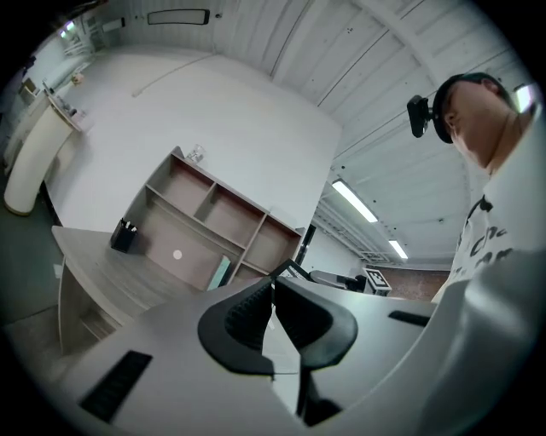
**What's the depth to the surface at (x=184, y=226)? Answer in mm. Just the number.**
631

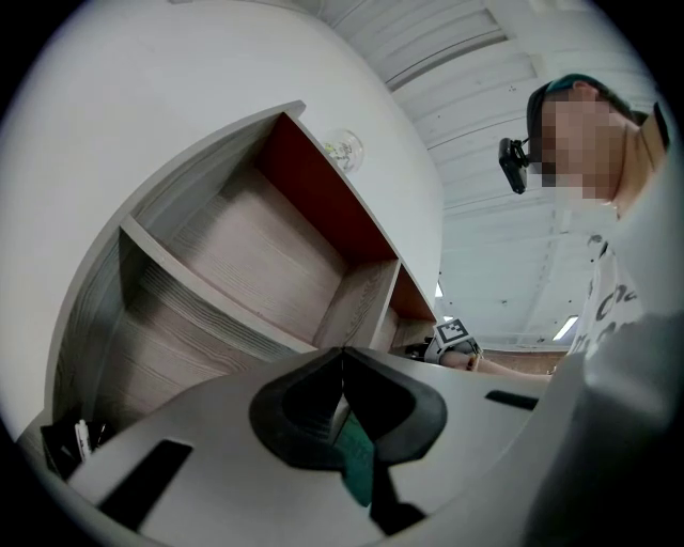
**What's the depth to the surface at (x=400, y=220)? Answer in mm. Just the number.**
595

